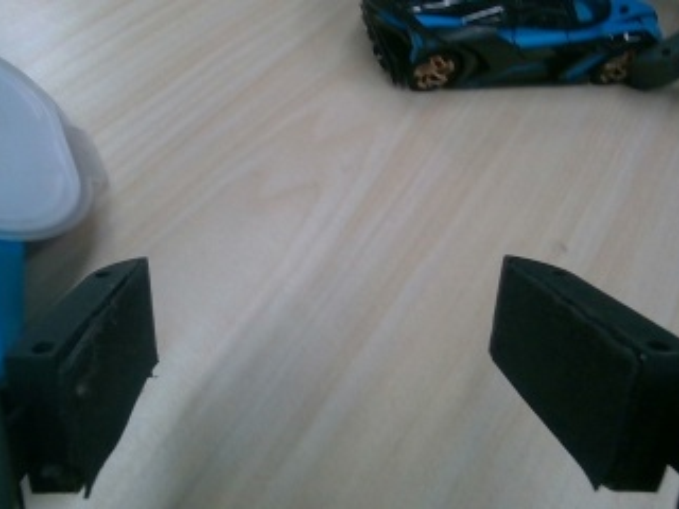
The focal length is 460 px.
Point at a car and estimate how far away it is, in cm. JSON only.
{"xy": [448, 43], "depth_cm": 18.6}
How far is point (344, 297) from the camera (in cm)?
15.8
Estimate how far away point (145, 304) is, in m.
0.092
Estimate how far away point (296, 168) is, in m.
0.182
